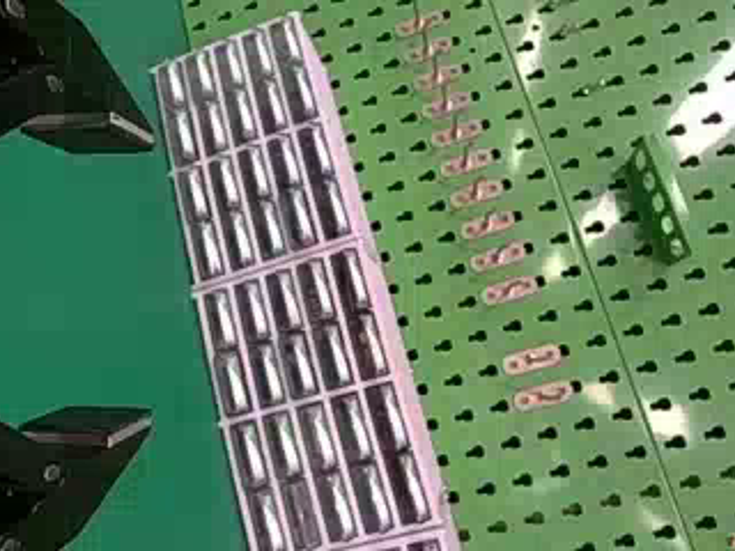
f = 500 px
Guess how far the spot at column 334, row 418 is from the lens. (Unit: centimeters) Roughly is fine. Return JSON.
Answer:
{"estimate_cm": 56}
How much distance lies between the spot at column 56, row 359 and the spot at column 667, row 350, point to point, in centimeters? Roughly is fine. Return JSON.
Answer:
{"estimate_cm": 69}
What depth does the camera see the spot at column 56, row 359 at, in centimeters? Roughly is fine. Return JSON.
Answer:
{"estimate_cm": 39}
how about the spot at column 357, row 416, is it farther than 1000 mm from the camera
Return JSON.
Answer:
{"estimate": false}
